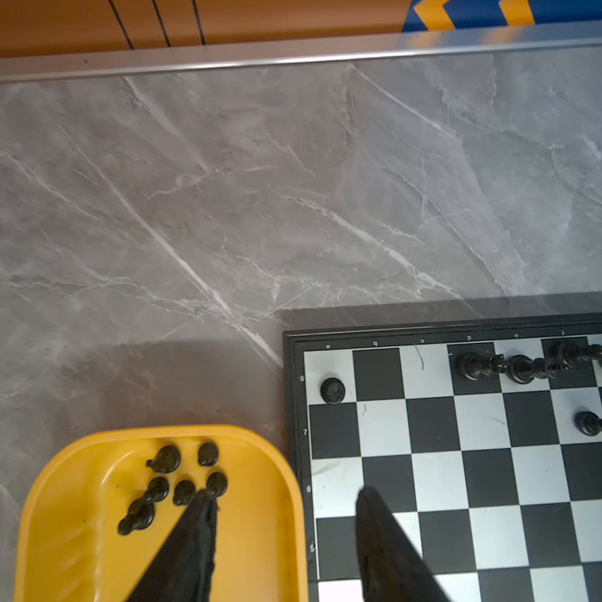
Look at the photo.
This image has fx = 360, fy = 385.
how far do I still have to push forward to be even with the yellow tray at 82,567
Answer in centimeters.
That'd be 8.7 centimeters.
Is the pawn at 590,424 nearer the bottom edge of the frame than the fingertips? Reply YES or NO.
NO.
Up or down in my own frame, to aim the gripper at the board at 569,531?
Move down.
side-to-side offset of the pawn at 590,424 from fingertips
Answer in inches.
From here, 8.4 inches right.
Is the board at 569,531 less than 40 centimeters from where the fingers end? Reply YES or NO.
YES
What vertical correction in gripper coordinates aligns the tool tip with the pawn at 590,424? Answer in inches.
Move 3.8 inches down.
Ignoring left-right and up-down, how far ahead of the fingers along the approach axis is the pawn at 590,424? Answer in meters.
It's 0.125 meters.
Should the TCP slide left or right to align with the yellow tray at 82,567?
Pretty sure it's left.
